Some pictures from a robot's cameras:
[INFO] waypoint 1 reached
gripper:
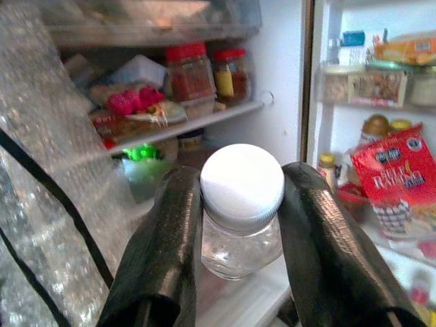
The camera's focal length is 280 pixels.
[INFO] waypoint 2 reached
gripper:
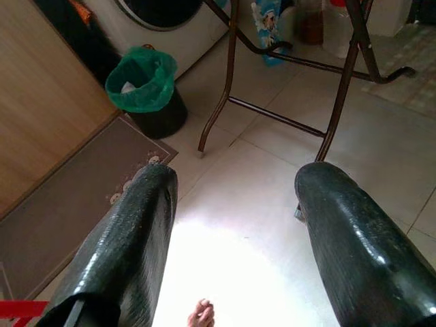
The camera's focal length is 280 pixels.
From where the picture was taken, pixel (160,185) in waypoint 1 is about 0.092 metres away.
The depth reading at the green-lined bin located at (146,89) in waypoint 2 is 0.911 metres.
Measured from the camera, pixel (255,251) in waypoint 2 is 0.752 metres away.
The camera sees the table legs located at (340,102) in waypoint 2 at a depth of 0.707 metres.
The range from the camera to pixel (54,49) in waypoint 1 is 0.344 metres.
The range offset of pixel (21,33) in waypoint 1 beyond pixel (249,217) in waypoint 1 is 0.219 metres.
